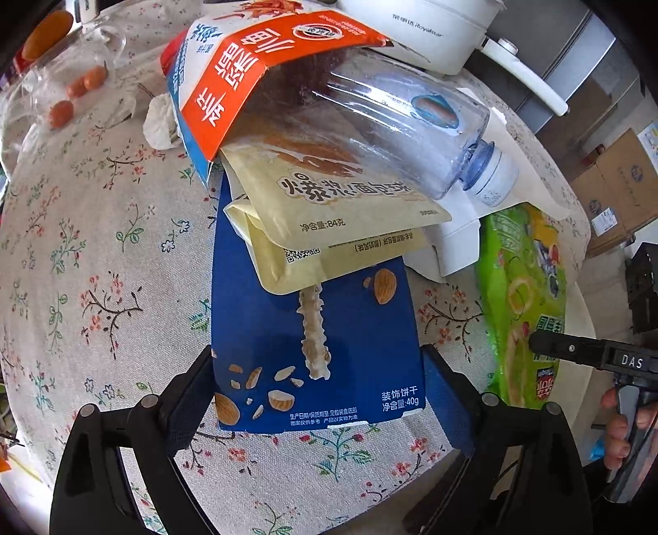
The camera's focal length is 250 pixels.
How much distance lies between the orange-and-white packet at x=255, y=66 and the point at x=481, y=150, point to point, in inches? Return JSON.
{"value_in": 4.3}
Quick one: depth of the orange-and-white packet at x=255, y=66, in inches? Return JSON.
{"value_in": 3.0}
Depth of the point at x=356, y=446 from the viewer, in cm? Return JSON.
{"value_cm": 11.5}
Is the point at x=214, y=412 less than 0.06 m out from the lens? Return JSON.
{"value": false}
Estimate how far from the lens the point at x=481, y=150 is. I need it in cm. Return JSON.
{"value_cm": 9.2}
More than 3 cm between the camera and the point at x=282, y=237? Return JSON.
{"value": true}
